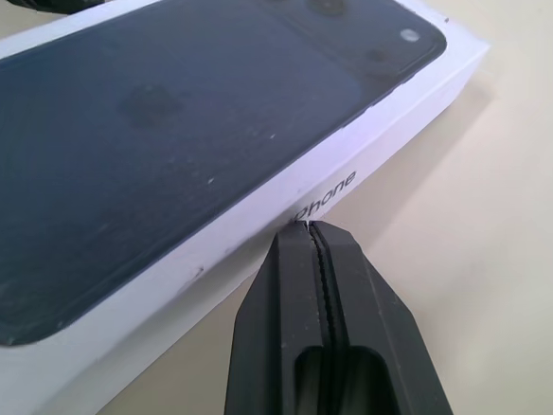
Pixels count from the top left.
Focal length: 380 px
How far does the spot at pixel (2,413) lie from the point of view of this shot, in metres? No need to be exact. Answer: The spot at pixel (2,413) sits about 0.06 m away.
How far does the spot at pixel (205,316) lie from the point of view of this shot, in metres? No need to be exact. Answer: The spot at pixel (205,316) sits about 0.10 m away.
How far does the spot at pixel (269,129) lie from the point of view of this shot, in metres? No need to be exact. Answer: The spot at pixel (269,129) sits about 0.09 m away.
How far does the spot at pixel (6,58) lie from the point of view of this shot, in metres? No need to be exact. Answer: The spot at pixel (6,58) sits about 0.10 m away.
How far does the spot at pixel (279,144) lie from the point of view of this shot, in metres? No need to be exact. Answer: The spot at pixel (279,144) sits about 0.09 m away.
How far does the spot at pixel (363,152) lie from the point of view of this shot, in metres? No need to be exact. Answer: The spot at pixel (363,152) sits about 0.10 m away.
